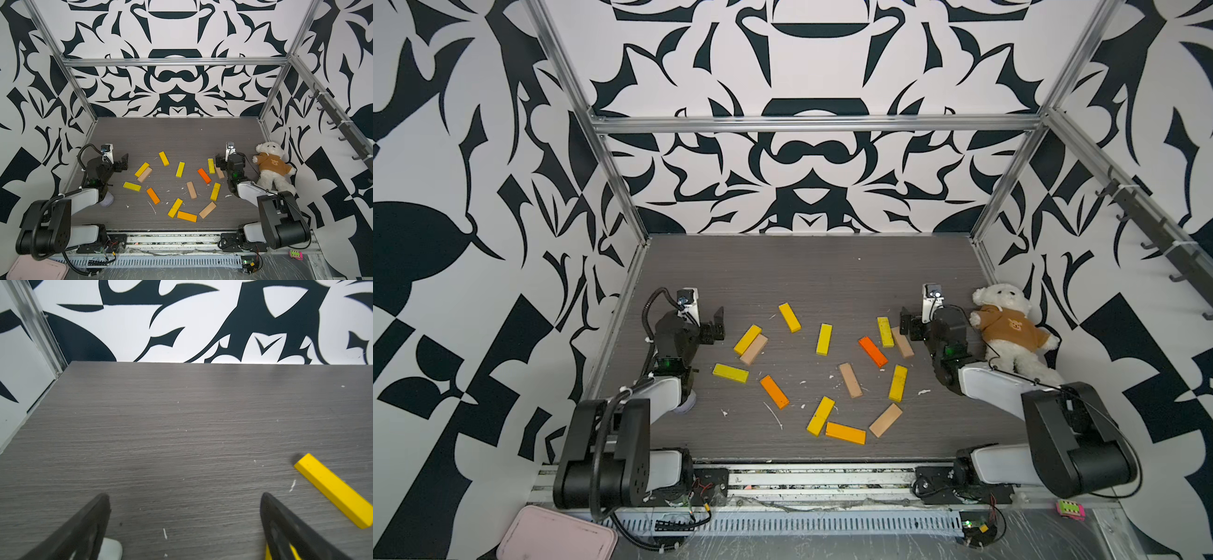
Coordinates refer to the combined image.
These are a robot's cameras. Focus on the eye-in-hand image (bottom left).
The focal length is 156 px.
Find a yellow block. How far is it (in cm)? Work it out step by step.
Position in the image: (335, 491)
Opposite edges: (328, 499), (345, 482)
Span in pixels = sqrt((345 - 328)^2 + (499 - 482)^2) = 24 px
Real span ≈ 3.2 cm
Depth = focal length * real span / span in pixels = 156 * 3.2 / 24 = 20.8 cm
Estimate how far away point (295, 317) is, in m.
0.437
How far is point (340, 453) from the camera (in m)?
0.264
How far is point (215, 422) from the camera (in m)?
0.299
